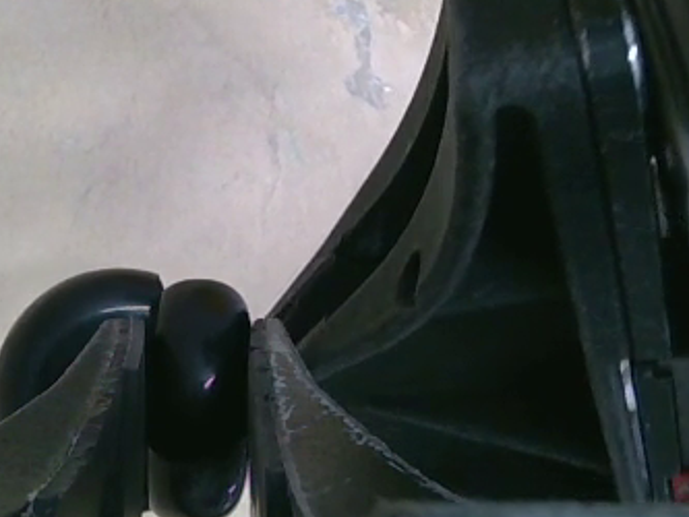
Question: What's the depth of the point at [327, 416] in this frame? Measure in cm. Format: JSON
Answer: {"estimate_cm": 10.0}

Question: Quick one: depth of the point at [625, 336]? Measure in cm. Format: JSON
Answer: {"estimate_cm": 10.4}

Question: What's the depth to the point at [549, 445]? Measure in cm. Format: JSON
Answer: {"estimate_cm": 13.4}

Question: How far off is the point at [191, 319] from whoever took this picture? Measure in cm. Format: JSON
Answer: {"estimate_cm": 14.0}

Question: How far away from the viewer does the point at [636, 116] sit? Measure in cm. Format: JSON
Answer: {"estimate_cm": 7.9}

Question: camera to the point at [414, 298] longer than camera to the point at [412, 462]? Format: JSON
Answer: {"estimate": false}

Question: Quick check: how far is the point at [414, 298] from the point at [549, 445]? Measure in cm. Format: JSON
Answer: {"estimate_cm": 3.9}

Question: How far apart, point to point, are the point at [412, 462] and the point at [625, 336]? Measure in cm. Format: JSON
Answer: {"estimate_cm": 6.6}

